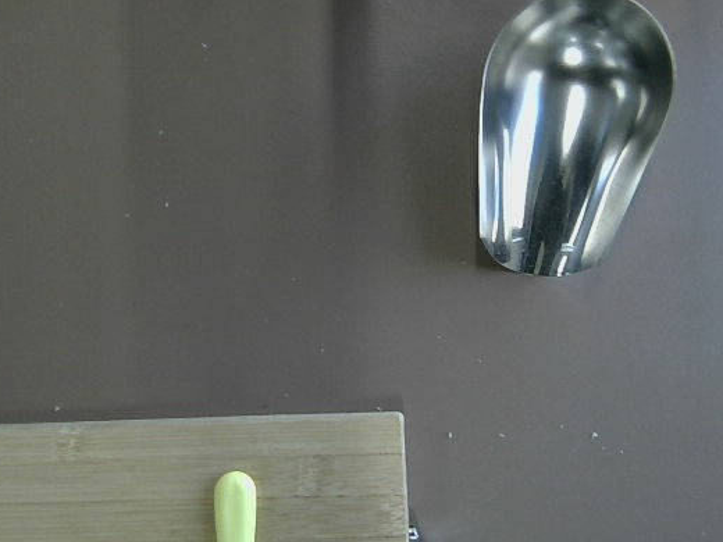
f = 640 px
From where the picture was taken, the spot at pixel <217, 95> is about 384 mm away.
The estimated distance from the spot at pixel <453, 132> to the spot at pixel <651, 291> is 144 mm.
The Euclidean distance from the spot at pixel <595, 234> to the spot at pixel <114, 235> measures 274 mm.
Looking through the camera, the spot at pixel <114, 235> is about 384 mm away.
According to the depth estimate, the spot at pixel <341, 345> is 369 mm from the camera.
